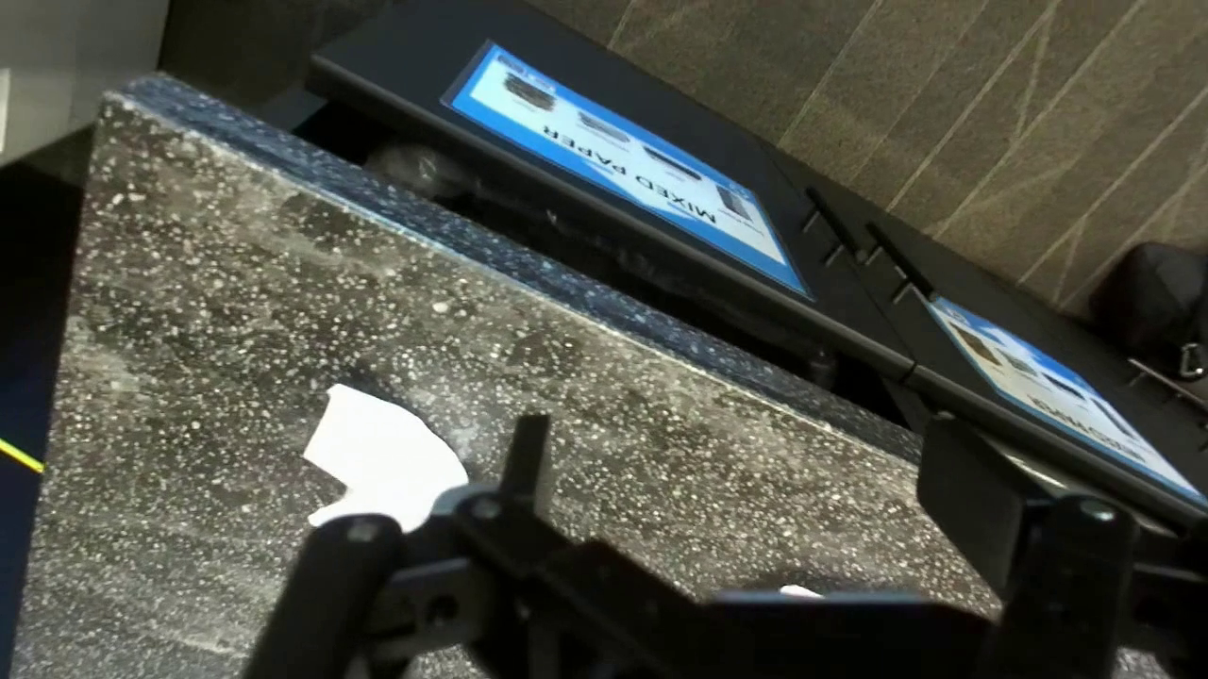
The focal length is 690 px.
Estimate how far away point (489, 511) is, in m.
0.109
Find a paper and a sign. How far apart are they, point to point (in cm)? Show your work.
Paper: pixel (375, 446), depth ≈ 31.0 cm
Sign: pixel (555, 124), depth ≈ 52.4 cm
Offset across the image ≈ 22.2 cm
Depth offset = 52.4 - 31.0 = 21.4 cm
Total distance = √(offset across the image² + depth offset²) = √(22.2² + 21.4²) = 30.8 cm
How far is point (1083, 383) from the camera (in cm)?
76.1
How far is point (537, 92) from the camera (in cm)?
56.9
